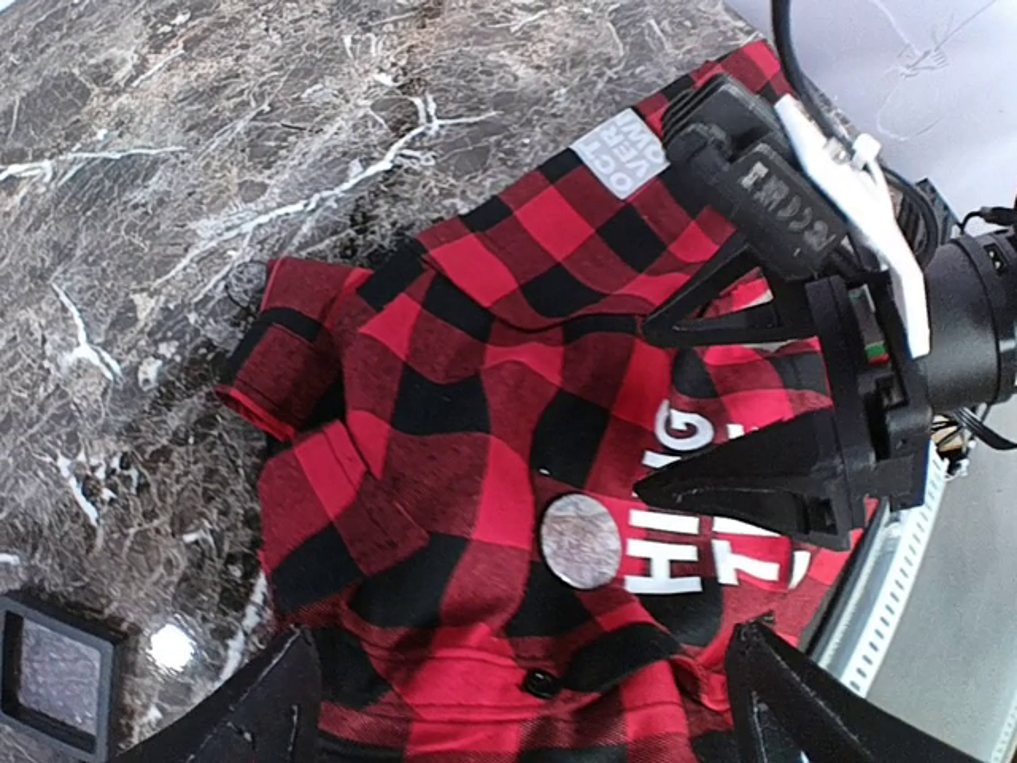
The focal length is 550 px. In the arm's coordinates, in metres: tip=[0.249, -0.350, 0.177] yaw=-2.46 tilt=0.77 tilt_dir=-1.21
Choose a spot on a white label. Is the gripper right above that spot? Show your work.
White label: pixel (623, 151)
Spot straight below the gripper: (433, 612)
Gap right in the image ≈ 0.128 m
Gap up in the image ≈ 0.271 m
Image right, in the arm's axes = (cos(yaw), sin(yaw)) = (cos(-2.46), sin(-2.46)) = (-0.777, -0.630)
Image up, in the arm's axes = (-sin(yaw), cos(yaw)) = (0.630, -0.777)
Move = gap right * image right + gap up * image up = 0.128 * (-0.777, -0.630) + 0.271 * (0.630, -0.777) = (0.071, -0.291) m
Target = tip + move = (0.249, -0.350) + (0.071, -0.291) = (0.320, -0.641) m
Length of the move = sqrt(0.071^2 + (-0.291)^2) = 0.300 m
Lined up (within 0.02 m)? 0.300 >= 0.02, so no
